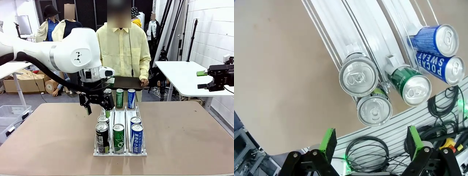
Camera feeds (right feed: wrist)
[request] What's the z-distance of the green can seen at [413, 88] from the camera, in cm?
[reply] 18.7 centimetres
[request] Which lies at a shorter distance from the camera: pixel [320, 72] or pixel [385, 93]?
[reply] Pixel [385, 93]
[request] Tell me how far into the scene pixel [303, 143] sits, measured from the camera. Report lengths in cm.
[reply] 41.9 centimetres
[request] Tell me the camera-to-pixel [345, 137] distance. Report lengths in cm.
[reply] 57.4 centimetres
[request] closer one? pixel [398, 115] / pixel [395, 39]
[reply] Pixel [395, 39]
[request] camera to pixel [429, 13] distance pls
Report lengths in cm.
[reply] 26.2 centimetres
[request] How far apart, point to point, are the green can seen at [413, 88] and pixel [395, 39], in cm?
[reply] 15.5 centimetres
